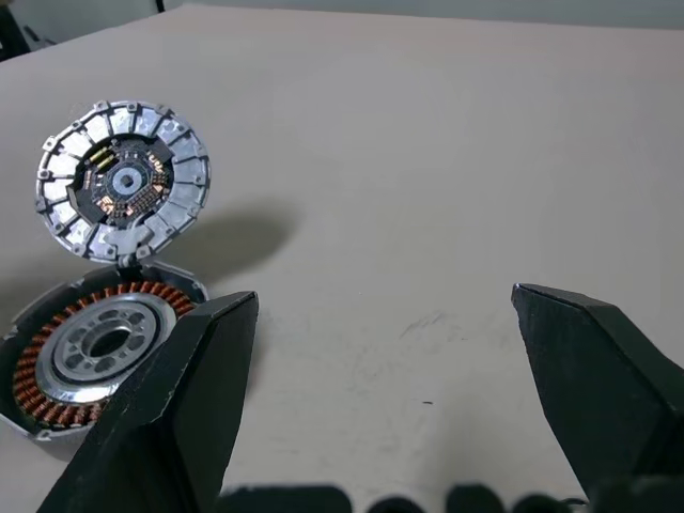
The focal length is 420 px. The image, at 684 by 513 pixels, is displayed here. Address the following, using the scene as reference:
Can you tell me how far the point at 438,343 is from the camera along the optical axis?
198 millimetres

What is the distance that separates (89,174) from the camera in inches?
8.80

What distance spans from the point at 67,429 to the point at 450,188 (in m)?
0.250

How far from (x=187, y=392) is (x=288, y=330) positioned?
0.146m

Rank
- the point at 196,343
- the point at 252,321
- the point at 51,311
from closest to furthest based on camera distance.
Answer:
the point at 196,343
the point at 252,321
the point at 51,311

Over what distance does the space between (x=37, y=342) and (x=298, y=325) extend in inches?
4.62

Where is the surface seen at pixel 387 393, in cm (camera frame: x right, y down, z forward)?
(2.1, 5.9, 18.0)

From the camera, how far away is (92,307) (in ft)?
0.647

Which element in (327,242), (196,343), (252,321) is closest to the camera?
(196,343)

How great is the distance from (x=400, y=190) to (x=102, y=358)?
20.4 centimetres

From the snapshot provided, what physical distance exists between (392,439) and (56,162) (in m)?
0.217

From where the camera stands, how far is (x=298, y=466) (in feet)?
0.524

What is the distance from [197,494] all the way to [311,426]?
110 mm

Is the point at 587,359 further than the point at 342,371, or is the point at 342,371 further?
the point at 342,371

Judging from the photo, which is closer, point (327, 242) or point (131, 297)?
point (131, 297)

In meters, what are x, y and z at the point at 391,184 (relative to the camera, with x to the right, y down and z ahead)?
(0.038, -0.051, 0.299)

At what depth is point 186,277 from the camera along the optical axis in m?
0.205

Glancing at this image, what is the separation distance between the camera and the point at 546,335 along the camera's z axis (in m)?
0.087

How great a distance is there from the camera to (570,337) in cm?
7.9

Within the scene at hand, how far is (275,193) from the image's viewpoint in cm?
29.8

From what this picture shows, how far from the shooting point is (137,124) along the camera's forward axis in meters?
0.226

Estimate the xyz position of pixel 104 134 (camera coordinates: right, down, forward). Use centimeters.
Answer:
(-12.6, -6.6, 22.5)

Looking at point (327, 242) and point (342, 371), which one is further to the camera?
point (327, 242)
